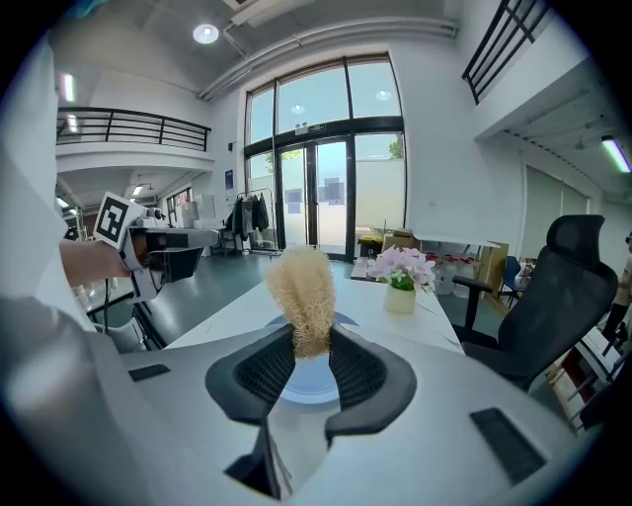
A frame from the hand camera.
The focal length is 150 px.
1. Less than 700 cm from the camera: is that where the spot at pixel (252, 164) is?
Yes
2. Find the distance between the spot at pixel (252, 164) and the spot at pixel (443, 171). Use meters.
3.847 m
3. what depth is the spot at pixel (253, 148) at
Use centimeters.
293.9 cm
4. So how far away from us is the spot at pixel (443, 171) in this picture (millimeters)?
1654 mm
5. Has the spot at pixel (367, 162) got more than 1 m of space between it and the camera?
Yes
